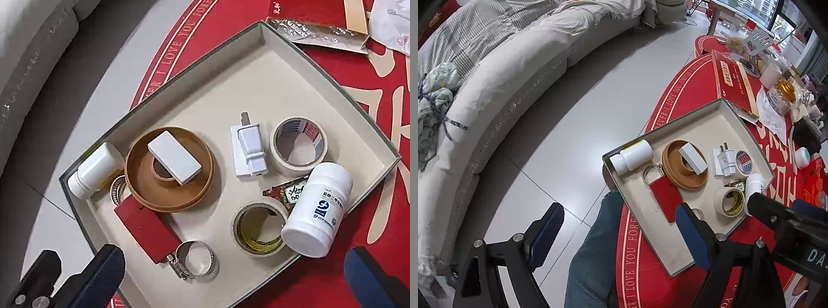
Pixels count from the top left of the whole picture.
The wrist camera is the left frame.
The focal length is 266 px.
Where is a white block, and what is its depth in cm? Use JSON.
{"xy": [174, 156], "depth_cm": 22.4}
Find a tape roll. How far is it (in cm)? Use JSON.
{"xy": [258, 228], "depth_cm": 23.7}
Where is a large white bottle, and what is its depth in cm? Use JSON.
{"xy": [321, 217], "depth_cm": 17.3}
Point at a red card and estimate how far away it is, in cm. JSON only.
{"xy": [149, 229], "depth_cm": 23.2}
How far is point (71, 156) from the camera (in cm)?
76.5
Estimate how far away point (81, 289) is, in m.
0.073
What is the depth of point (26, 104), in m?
0.645
